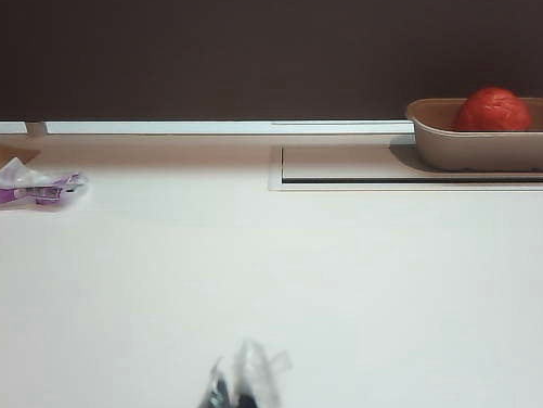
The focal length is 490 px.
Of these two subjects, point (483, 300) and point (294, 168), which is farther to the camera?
point (294, 168)

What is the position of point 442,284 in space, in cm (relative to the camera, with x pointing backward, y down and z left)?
(-36.4, 6.0, -12.7)

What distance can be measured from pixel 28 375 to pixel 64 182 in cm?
24.2

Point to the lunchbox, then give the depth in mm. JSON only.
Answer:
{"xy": [502, 149], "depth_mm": 499}

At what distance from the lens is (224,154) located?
580mm

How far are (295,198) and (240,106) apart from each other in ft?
0.58

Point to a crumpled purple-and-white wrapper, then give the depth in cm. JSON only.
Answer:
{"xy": [31, 186], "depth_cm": 48.5}

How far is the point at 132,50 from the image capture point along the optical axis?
0.57 m

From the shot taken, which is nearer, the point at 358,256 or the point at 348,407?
the point at 348,407

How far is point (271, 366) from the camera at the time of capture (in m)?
0.30

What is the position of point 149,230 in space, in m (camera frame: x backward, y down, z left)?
(-0.438, 0.024, 0.109)

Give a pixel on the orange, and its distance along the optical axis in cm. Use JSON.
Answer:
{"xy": [493, 111], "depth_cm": 49.8}

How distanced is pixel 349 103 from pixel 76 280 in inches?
14.74

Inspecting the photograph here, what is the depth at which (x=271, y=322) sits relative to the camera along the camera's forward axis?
13.11 inches

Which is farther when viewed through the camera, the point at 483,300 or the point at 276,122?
the point at 276,122

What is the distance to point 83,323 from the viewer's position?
0.34 meters

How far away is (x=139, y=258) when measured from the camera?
1.318 ft

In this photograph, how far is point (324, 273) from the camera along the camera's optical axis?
378 mm

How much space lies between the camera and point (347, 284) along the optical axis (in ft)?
1.20

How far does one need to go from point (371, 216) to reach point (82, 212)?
27.0 cm
